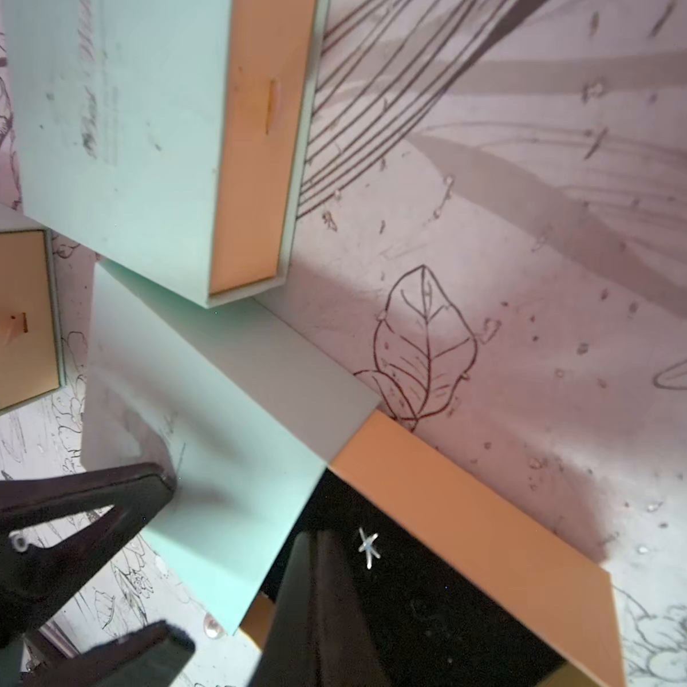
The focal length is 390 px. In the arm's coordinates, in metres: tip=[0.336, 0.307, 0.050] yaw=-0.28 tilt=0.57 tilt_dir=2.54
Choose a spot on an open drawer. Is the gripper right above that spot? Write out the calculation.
Open drawer: pixel (460, 487)
Where the gripper would land: (351, 509)
Gap right in the image ≈ 0.026 m
Gap up in the image ≈ 0.011 m
Image right, in the arm's axes = (cos(yaw), sin(yaw)) = (cos(-0.28), sin(-0.28)) = (0.961, -0.276)
Image up, in the arm's axes = (-sin(yaw), cos(yaw)) = (0.276, 0.961)
Move = gap right * image right + gap up * image up = 0.026 * (0.961, -0.276) + 0.011 * (0.276, 0.961) = (0.028, 0.003) m
New position = tip + move = (0.336, 0.307) + (0.028, 0.003) = (0.364, 0.310) m
Length of the move = sqrt(0.028^2 + 0.003^2) = 0.028 m
Lined up (within 0.02 m)? 0.028 >= 0.02, so no
